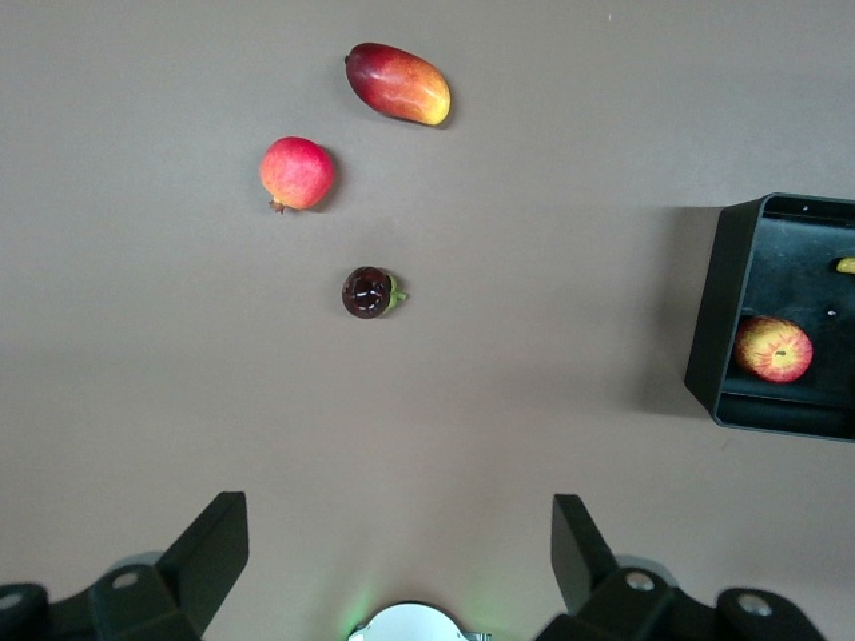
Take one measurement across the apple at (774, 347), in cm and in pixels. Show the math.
True size ~ 6.6 cm
Edges: (766, 380), (781, 321)
Size in pixels = sqrt((781 - 766)**2 + (380 - 321)**2) = 61 px
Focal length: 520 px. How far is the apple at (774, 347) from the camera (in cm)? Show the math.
Distance = focal length * true size / size in pixels = 520 * 6.6 / 61 = 56.3 cm
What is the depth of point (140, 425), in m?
0.700
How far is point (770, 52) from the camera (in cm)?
56.1
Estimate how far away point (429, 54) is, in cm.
58.5
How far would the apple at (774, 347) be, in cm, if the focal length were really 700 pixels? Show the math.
Distance = focal length * true size / size in pixels = 700 * 6.6 / 61 = 75.7 cm
